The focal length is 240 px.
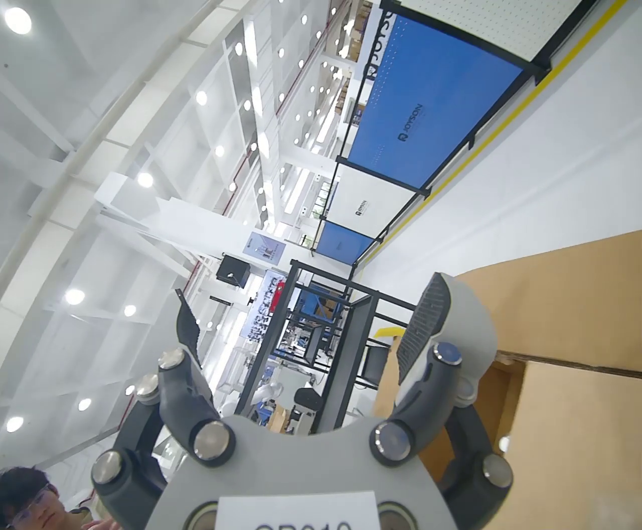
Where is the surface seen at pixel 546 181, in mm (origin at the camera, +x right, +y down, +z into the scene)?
(1211, -380, 1198)

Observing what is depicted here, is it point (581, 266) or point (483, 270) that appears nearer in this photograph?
point (581, 266)

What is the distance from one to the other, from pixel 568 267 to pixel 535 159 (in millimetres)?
1611

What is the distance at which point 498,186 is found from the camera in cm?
160.3

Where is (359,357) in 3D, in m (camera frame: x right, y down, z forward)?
(0.153, 0.364, 0.850)

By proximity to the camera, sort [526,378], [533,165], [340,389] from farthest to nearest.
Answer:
[533,165] → [340,389] → [526,378]

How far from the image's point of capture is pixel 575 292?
0.21 meters

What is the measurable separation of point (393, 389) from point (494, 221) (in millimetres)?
1534

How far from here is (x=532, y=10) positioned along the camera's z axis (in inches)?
49.76

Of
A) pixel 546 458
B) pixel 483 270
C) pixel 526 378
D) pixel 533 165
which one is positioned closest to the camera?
pixel 546 458

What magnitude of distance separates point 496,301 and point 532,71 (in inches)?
88.81

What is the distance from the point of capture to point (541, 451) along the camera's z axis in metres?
0.18

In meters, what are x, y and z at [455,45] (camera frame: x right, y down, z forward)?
(0.988, -1.476, 1.609)

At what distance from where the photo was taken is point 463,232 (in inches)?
71.86

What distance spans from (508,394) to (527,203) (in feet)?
4.41

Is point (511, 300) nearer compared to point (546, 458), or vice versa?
point (546, 458)

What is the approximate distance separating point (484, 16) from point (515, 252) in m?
1.52

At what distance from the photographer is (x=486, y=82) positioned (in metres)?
1.74

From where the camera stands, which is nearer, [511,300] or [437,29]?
[511,300]

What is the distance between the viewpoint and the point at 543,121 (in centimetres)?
135.7

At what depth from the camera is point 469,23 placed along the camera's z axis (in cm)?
146.7

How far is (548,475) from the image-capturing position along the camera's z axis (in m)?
0.17

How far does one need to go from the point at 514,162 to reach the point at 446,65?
0.91 metres
